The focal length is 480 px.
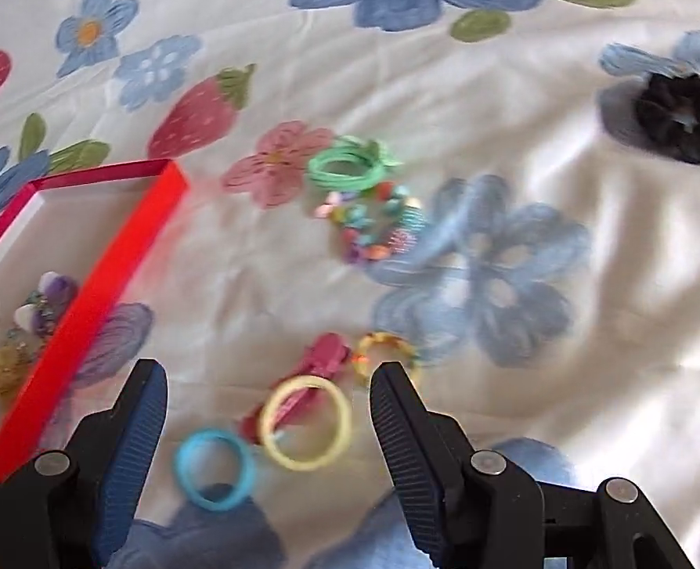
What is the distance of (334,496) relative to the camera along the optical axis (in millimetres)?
170

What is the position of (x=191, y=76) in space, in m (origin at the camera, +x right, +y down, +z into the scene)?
(-0.156, -0.212, 0.437)

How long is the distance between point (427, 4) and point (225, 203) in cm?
26.4

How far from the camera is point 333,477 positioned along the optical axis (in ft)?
0.583

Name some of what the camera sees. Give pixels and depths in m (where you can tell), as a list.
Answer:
- pink clip [317, 367]: 0.205 m
- yellow hair ring [304, 423]
- blue hair ring [215, 469]
- green hair tie [348, 168]
- black scrunchie [683, 109]
- box [105, 280]: 0.274 m

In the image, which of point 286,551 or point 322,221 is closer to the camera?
point 286,551

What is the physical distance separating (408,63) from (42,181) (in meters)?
0.357

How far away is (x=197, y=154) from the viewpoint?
14.27 inches

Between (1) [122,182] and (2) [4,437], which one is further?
(1) [122,182]

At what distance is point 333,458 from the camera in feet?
0.594

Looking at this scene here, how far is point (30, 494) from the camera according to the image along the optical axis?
0.061m

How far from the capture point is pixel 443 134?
28.2 cm

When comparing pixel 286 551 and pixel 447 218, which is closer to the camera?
pixel 286 551

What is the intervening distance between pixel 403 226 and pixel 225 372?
11.6 cm

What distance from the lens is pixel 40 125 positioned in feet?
1.590

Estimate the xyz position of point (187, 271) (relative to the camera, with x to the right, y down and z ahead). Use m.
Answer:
(-0.099, -0.008, 0.283)

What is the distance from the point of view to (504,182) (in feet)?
0.801

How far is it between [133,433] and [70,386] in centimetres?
20.5
